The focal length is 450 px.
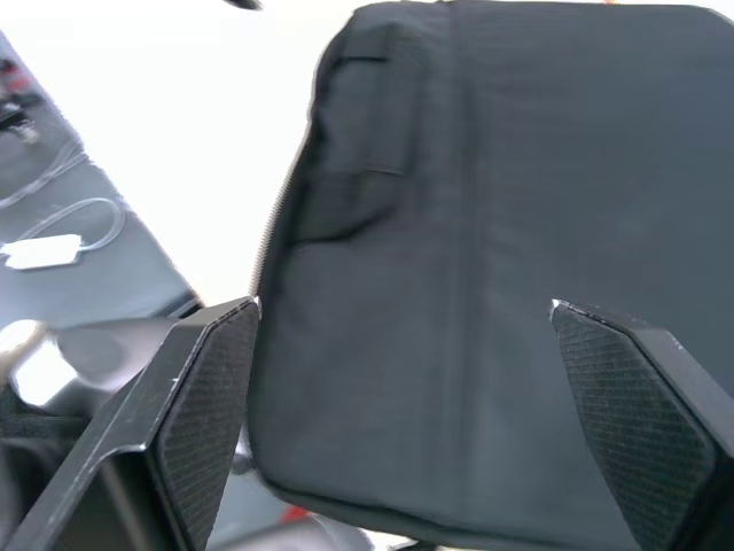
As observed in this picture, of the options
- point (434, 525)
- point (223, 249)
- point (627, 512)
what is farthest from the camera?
point (223, 249)

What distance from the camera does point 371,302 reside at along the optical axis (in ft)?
0.718

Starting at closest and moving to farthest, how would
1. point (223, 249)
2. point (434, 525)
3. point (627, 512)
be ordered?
point (627, 512) < point (434, 525) < point (223, 249)

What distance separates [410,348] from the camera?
0.666 feet

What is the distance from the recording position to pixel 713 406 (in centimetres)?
6.2

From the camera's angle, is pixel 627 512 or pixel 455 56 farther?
pixel 455 56

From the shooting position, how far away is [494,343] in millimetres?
201

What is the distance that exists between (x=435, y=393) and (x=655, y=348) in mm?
125

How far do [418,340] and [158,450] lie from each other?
15.5 cm

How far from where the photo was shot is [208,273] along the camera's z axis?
0.238m

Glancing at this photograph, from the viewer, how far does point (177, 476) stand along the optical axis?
63mm

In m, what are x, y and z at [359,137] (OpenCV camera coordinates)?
(-0.005, -0.085, 0.280)

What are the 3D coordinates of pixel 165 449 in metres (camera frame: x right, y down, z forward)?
(-0.027, 0.024, 0.060)

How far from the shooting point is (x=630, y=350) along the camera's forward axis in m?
0.074

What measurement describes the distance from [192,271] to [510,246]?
17.0 cm

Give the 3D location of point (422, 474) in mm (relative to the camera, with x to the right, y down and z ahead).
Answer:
(21, 77, 173)

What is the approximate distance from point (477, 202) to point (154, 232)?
0.618ft

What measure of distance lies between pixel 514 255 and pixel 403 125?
0.113m

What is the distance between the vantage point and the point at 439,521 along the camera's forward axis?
163 mm

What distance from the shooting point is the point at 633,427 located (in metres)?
0.073

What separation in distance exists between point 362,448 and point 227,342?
11.4 centimetres

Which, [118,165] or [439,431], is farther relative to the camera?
[118,165]

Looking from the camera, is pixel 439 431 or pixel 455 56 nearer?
pixel 439 431
